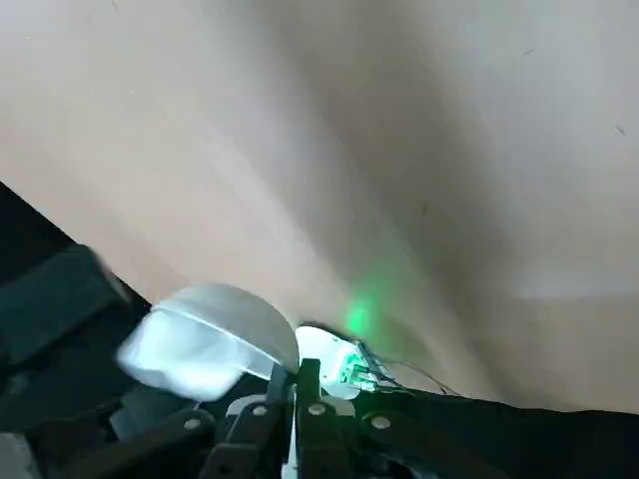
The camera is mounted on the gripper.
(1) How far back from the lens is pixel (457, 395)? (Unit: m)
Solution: Its depth is about 0.796 metres.
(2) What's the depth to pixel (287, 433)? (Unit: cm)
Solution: Looks like 11.7 centimetres.
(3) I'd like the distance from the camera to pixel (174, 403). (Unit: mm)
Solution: Somewhere near 207 millimetres.
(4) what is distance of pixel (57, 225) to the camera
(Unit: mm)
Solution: Around 1013 millimetres.
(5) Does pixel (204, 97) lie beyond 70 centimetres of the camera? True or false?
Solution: false
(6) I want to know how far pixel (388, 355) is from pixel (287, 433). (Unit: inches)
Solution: About 28.0 inches, straight-line.
